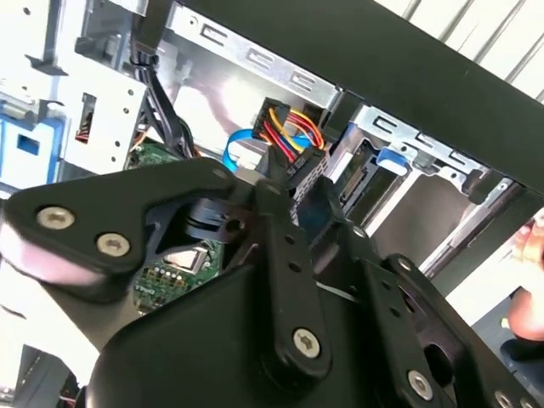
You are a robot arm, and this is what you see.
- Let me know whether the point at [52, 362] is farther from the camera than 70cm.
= Nope
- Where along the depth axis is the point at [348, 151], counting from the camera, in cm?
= 20.4
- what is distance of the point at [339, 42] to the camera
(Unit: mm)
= 145
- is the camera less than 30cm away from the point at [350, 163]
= Yep
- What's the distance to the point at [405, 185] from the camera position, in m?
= 0.200
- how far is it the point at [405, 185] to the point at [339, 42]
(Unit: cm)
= 9.6
